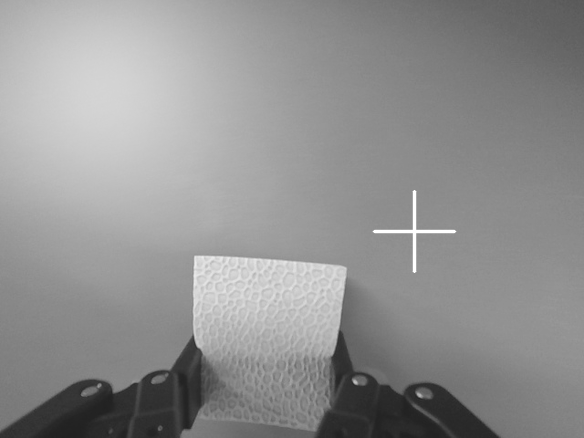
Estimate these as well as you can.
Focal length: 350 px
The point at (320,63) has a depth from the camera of 242 millimetres.
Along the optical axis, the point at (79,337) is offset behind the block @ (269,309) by 85 millimetres.
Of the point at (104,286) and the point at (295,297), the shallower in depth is the point at (295,297).
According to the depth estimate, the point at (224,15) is 251 millimetres from the camera.
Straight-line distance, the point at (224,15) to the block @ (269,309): 220 millimetres.
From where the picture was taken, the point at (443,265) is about 219 millimetres away.
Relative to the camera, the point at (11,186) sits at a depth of 237 millimetres.
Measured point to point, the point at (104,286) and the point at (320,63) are 206 millimetres apart.
